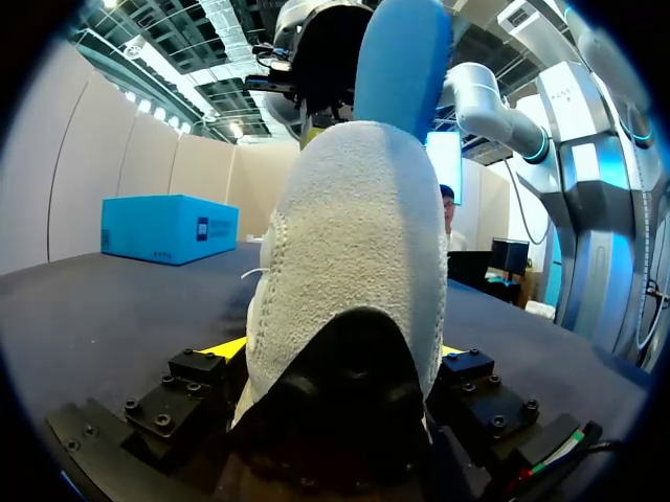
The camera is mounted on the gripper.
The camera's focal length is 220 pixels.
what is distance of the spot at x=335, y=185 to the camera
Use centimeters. 6.6 centimeters
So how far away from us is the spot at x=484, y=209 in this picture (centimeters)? 210.0 centimeters
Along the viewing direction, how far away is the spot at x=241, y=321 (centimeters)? 19.7 centimeters
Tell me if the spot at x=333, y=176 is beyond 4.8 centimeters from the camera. yes
